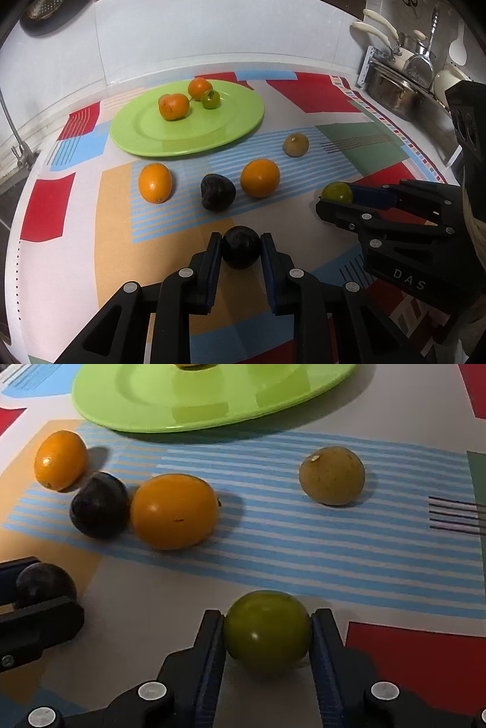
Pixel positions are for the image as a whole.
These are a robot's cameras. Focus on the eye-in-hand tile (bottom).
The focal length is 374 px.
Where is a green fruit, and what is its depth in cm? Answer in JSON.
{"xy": [268, 634], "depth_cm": 10.4}
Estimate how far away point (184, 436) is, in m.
0.212
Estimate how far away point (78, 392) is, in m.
0.232
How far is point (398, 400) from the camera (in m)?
0.219
